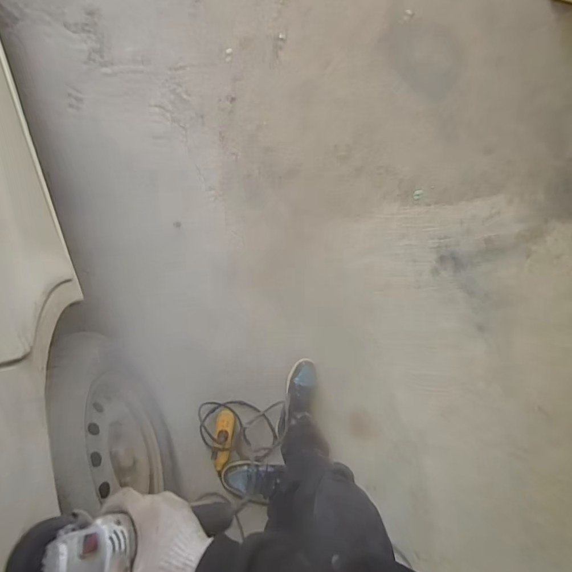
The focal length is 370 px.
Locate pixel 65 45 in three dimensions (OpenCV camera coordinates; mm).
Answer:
(-639, -697, 1083)

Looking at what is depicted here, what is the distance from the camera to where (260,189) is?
120.2 cm

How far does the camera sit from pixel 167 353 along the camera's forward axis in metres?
1.015

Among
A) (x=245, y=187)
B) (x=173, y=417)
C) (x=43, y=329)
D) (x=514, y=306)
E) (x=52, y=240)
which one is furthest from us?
(x=514, y=306)

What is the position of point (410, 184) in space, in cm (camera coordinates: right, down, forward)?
(41.9, -34.2, 125.5)

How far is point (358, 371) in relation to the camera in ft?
4.108

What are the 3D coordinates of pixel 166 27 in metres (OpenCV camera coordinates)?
(-0.362, -0.785, 1.131)

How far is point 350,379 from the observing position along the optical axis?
124.5 centimetres

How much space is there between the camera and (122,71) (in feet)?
3.694

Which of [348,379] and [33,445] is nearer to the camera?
[33,445]

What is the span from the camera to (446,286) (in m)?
1.250

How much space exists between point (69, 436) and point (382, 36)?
1.397 meters

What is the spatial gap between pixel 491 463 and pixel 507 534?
0.213 meters

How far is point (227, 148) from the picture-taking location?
1.182m

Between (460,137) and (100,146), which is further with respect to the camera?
(460,137)

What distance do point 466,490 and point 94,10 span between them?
6.162ft

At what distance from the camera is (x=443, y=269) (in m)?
1.250

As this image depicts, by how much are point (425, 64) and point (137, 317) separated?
4.002ft

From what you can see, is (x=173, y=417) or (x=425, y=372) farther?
(x=425, y=372)

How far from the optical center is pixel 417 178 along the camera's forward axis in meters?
1.257

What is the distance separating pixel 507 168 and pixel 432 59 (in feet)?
1.461

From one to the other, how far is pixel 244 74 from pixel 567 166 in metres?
1.121

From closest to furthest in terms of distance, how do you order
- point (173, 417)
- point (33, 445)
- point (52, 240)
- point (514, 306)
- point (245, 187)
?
point (33, 445) < point (52, 240) < point (173, 417) < point (245, 187) < point (514, 306)
